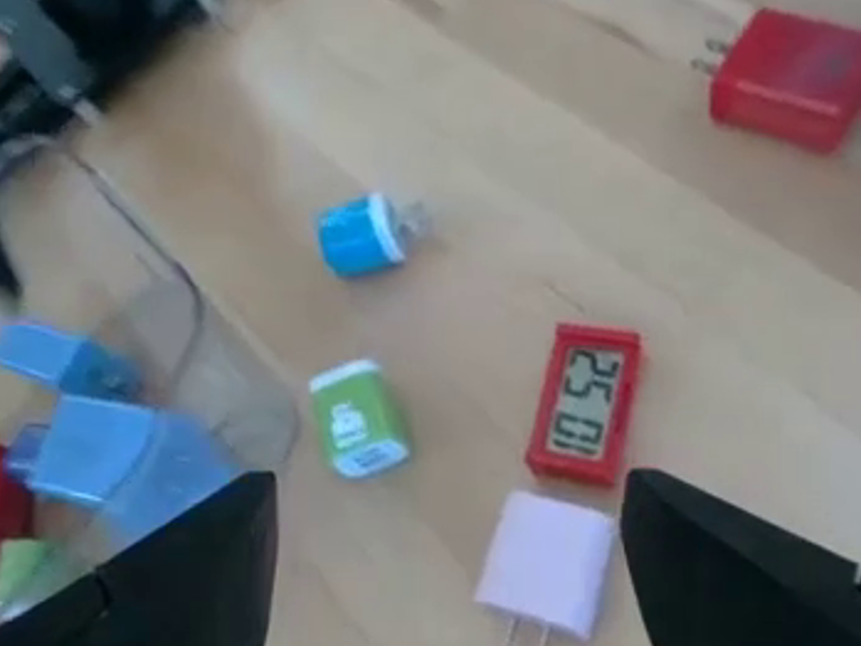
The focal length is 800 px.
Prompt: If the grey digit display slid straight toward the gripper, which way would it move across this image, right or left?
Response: Left

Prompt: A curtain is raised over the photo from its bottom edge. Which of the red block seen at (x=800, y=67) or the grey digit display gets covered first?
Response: The grey digit display

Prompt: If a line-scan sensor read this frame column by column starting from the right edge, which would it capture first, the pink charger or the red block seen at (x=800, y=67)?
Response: The red block

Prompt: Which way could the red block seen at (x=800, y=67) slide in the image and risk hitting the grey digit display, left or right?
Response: Left

